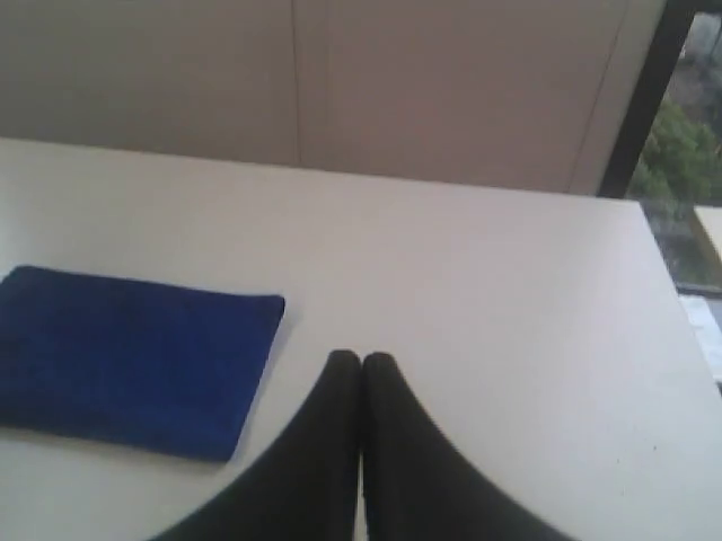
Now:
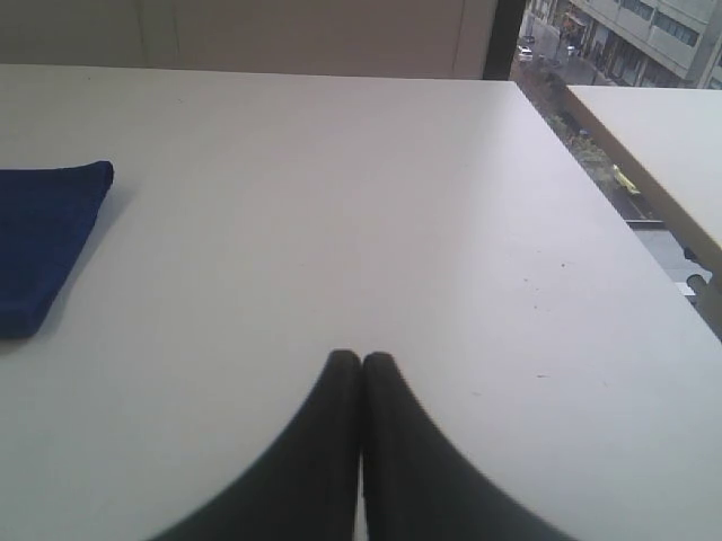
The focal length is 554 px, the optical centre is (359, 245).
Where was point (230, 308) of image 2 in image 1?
hidden
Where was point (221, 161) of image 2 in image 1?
[363, 290]
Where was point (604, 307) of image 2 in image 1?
[685, 499]
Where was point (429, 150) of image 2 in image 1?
[543, 292]
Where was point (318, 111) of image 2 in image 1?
[446, 235]
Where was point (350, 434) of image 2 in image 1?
on the gripper
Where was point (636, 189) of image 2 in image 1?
out of view
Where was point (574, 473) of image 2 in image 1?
out of view
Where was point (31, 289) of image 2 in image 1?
[227, 417]
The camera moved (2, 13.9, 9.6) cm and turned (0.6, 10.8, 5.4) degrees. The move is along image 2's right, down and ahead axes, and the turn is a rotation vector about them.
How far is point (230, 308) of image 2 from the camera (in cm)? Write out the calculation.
Match in image 1: hidden, so can't triangulate
Depth ≈ 35.8 cm
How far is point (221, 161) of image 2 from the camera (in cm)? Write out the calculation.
Match in image 1: (363, 290)
Lens distortion: small
With the camera's turn undone = (363, 290) rotated by (-0.6, -10.8, -5.4) degrees = (262, 301)
Disparity in y = 301 − 161 = 140 px
Pixels from centre = 301 − 245 = 56 px
Depth = (focal length × move down − pixels from centre × move ahead) ÷ disparity = (554 × 13.9 − 56 × 9.6) ÷ 140 = (7700.6 − 537.6) ÷ 140 = 7163 ÷ 140 = 51.2 cm
